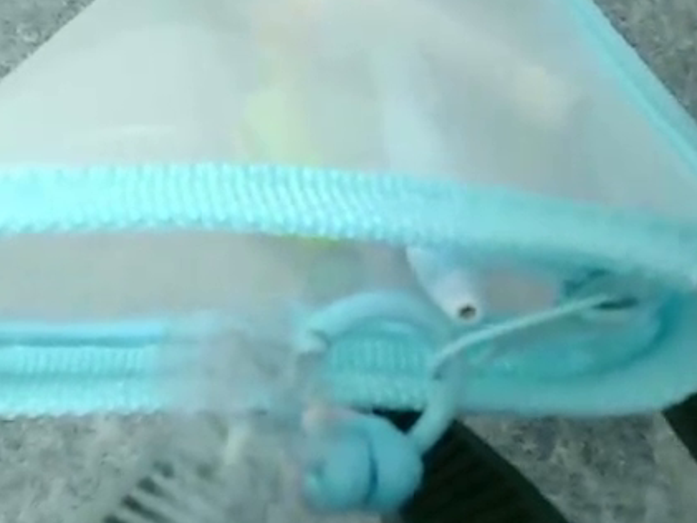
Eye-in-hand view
- the point at column 679, row 449 camera depth: 193mm
- front-most of the point at column 672, row 33, the point at column 674, row 444: The point at column 674, row 444
- far object the point at column 75, row 475 vs the point at column 661, row 512: The point at column 75, row 475
- camera range to the point at column 671, row 465: 192mm
- the point at column 14, row 454 depth estimate: 224mm
